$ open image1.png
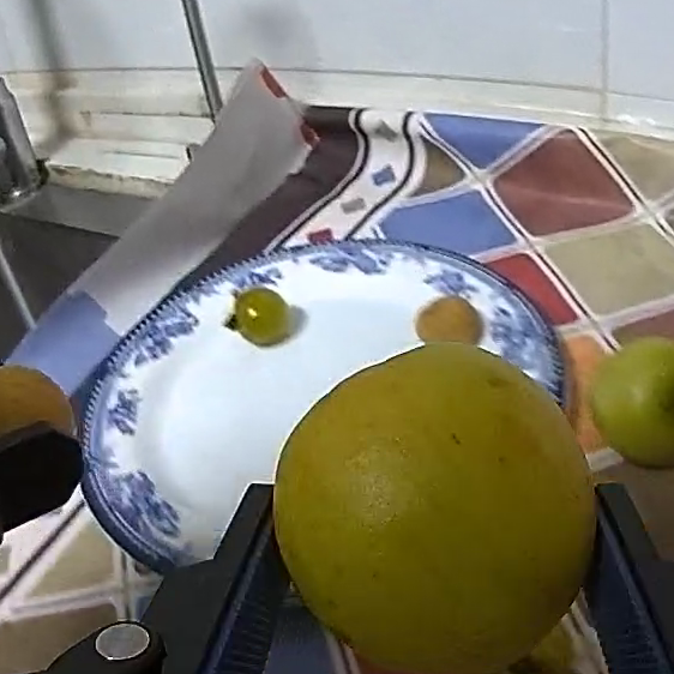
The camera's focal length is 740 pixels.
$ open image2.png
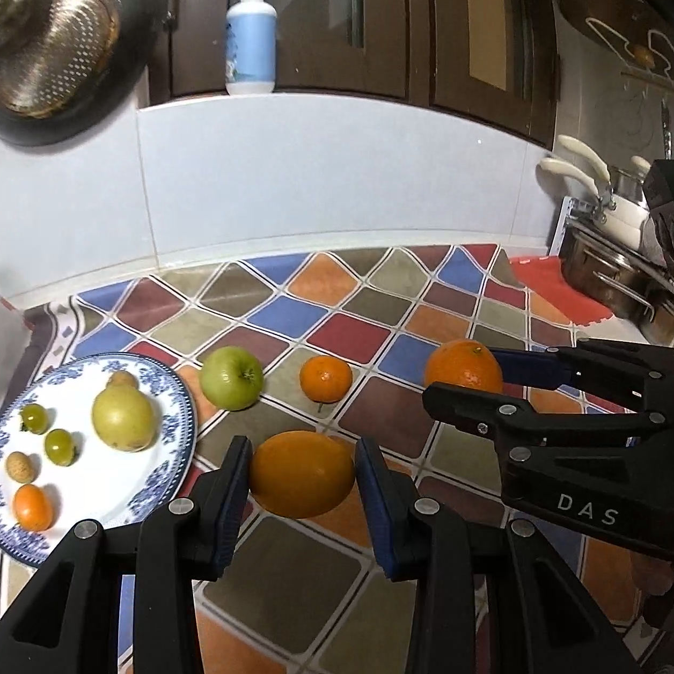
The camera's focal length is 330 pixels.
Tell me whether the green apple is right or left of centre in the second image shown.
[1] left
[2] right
[1]

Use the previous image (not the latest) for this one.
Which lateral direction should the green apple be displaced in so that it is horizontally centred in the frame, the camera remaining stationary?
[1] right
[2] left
[2]

